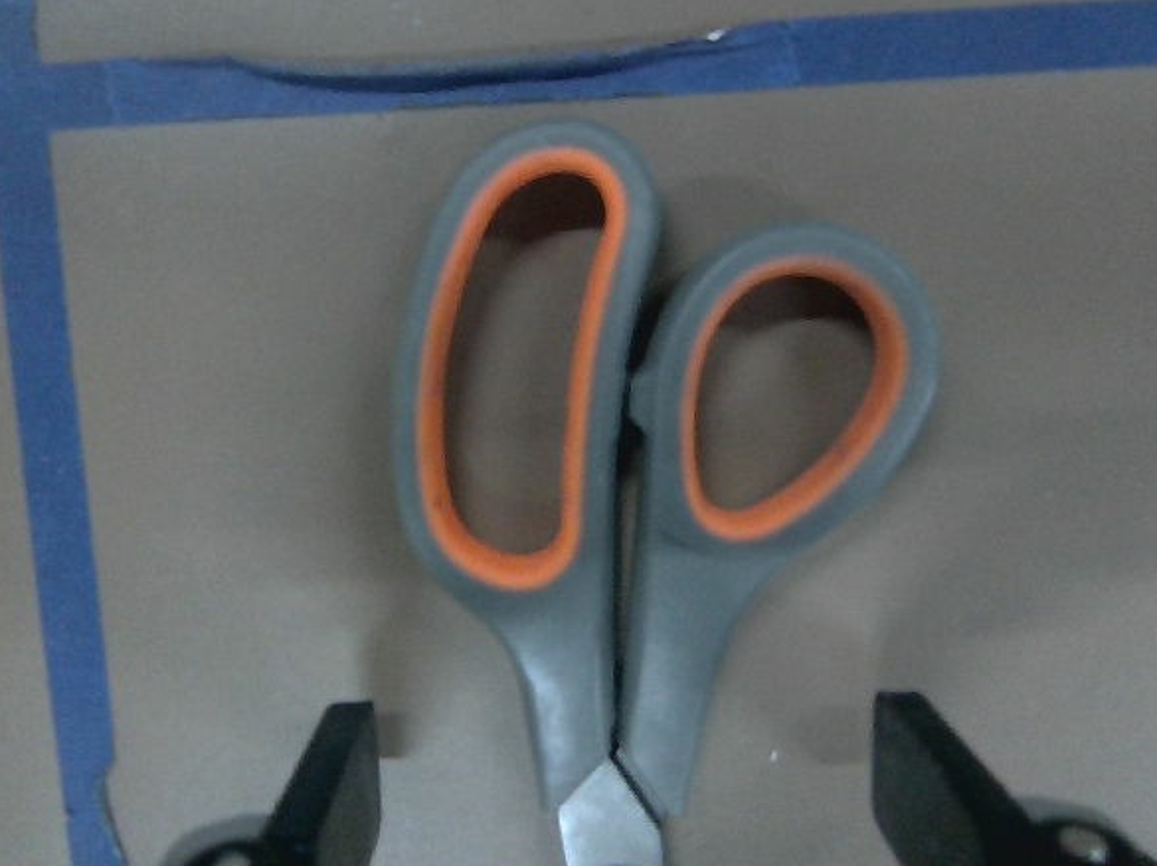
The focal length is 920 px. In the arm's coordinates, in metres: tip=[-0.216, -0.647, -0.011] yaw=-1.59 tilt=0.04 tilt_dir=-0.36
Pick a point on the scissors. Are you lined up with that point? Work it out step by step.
Scissors: at (616, 732)
Spot straight below the gripper: (620, 725)
Gap right in the image: about -0.001 m
Gap up in the image: about 0.006 m
Image right, in the arm's axes = (cos(yaw), sin(yaw)) = (cos(-1.59), sin(-1.59)) = (-0.019, -1.000)
Image up, in the arm's axes = (-sin(yaw), cos(yaw)) = (1.000, -0.019)
Move = gap right * image right + gap up * image up = -0.001 * (-0.019, -1.000) + 0.006 * (1.000, -0.019) = (0.006, 0.001) m
Target = tip + move = (-0.216, -0.647) + (0.006, 0.001) = (-0.210, -0.646) m
Length of the move = sqrt(0.006^2 + 0.001^2) = 0.006 m
Lined up (within 0.02 m)? 0.006 < 0.02, so yes
